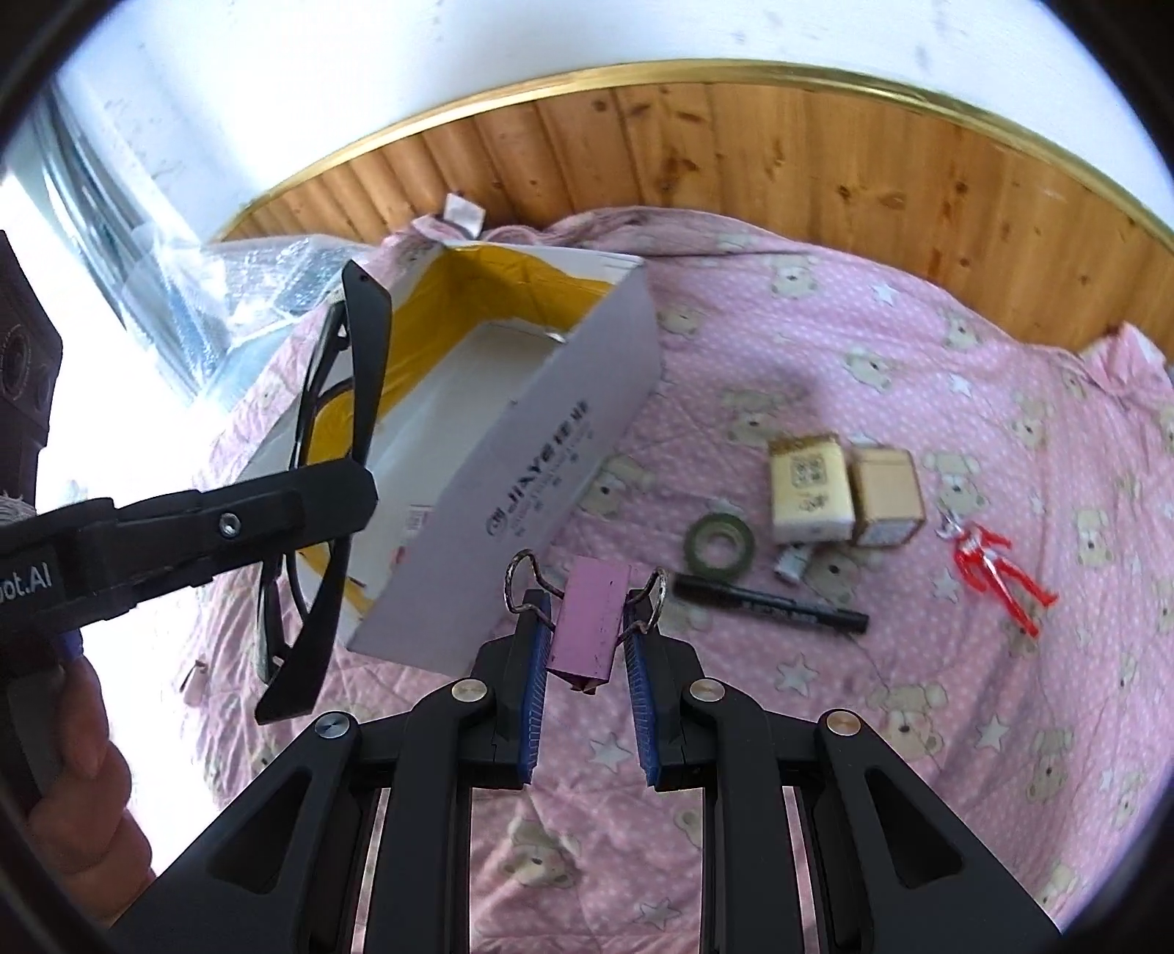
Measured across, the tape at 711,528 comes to 0.049 m.
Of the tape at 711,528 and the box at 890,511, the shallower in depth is the box.
